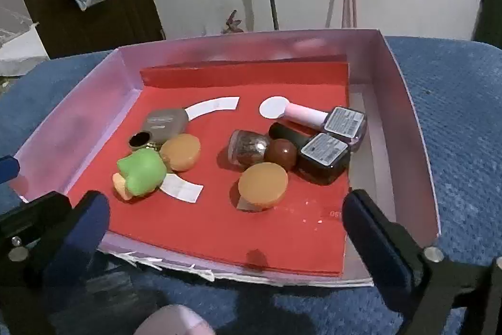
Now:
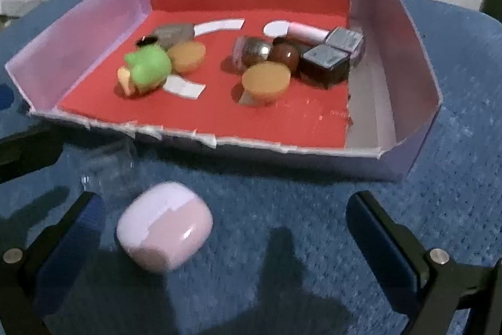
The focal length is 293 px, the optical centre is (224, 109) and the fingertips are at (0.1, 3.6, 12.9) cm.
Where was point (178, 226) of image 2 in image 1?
out of view
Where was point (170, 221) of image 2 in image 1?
out of view
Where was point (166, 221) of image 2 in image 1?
out of view
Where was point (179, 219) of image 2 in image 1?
out of view
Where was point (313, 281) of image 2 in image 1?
out of view
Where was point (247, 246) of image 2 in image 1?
out of view
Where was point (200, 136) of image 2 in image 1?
[198, 271]
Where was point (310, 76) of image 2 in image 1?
[309, 172]
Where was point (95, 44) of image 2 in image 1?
[90, 130]
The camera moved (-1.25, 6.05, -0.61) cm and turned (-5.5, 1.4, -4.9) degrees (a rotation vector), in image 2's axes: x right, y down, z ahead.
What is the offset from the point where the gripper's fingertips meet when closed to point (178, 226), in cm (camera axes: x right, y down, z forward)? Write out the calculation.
Same point in image 1: out of view, so can't triangulate
Depth by eye ≈ 13.8 cm
Right of the camera ≈ -2.3 cm
Down from the camera ≈ 5.9 cm
Offset = (right, down, depth) - fingertips = (-2.3, 5.9, 13.8) - (0.1, 3.6, 12.9) = (-2.4, 2.3, 0.9) cm
Between the fingers? no
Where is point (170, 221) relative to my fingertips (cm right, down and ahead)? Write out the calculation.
Same point in image 1: out of view, so can't triangulate
Depth by eye ≈ 14.0 cm
Right of the camera ≈ -2.8 cm
Down from the camera ≈ 5.7 cm
Offset = (right, down, depth) - fingertips = (-2.8, 5.7, 14.0) - (0.1, 3.6, 12.9) = (-2.9, 2.1, 1.1) cm
Between the fingers? no
